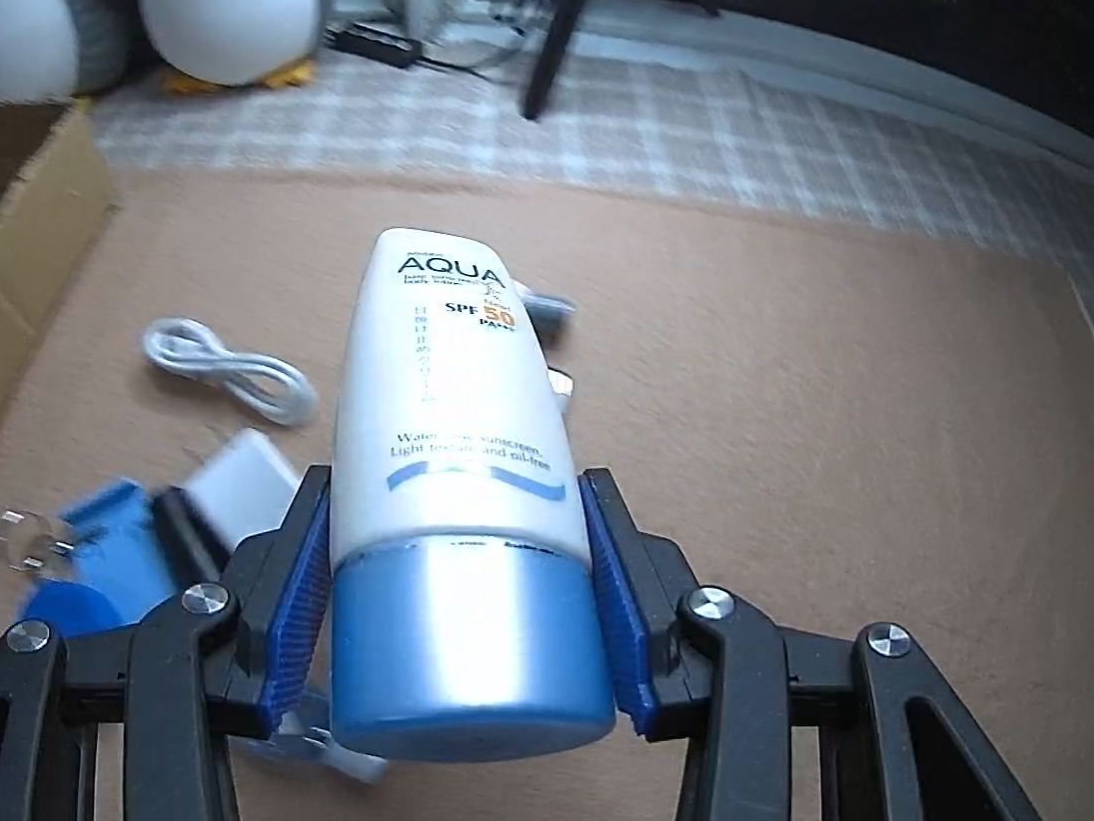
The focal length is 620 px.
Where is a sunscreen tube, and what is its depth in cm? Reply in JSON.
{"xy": [467, 642], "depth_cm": 7.4}
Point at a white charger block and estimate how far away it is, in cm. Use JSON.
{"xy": [245, 488], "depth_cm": 18.8}
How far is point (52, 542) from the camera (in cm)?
19.3
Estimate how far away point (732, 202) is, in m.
0.303
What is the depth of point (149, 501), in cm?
19.2
